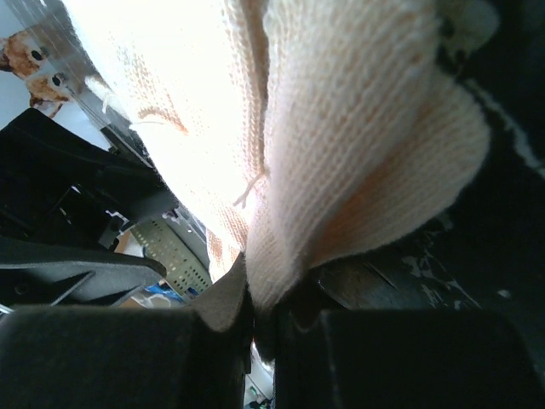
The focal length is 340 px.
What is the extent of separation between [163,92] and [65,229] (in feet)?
0.536

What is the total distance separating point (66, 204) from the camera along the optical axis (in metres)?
0.225

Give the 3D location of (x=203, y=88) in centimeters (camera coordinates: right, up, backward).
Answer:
(-1.7, 2.9, -7.9)

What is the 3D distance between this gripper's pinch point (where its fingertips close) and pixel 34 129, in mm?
170

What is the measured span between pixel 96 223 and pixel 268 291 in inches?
8.02

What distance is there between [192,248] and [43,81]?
1.403 feet

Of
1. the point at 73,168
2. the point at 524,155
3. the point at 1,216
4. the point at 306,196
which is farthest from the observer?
the point at 73,168

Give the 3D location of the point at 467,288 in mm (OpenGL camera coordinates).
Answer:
(37, -15, -63)

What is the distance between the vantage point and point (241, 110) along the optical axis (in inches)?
2.81

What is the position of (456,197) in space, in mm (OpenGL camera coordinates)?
(27, 2, -50)

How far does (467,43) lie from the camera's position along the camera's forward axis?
35 mm

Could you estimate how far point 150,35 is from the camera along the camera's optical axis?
82mm

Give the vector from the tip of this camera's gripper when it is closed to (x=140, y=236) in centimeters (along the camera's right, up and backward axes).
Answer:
(-32.4, -5.0, -66.9)

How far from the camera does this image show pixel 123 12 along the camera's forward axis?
85 mm

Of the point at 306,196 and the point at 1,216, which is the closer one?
the point at 306,196

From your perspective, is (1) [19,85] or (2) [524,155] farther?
(1) [19,85]

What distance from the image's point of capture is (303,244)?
72 millimetres

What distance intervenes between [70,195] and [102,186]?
2.8cm

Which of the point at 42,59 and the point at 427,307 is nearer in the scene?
the point at 427,307

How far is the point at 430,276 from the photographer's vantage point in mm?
70

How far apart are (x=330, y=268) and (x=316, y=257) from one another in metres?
0.042

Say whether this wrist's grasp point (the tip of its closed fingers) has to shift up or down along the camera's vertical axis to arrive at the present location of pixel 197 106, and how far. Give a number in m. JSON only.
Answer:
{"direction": "up", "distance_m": 0.046}

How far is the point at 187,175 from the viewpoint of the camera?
11.3 centimetres

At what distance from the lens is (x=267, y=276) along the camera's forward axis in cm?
8.6

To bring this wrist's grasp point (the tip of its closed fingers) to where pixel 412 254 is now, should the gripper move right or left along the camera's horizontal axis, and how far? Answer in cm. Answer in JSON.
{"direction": "right", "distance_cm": 3.2}

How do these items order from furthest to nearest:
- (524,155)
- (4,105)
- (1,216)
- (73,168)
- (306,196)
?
(4,105), (73,168), (1,216), (306,196), (524,155)
